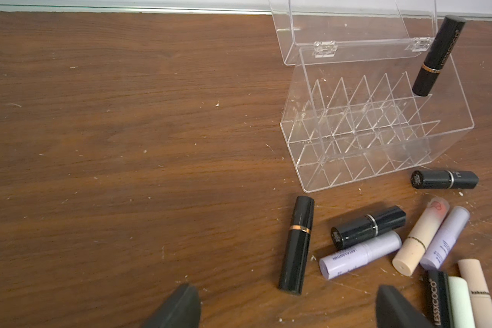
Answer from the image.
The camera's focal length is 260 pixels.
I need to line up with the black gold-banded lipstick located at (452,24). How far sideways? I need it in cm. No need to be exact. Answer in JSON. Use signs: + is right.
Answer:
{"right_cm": 17}
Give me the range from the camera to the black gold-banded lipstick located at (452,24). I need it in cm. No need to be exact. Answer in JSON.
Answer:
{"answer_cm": 25}
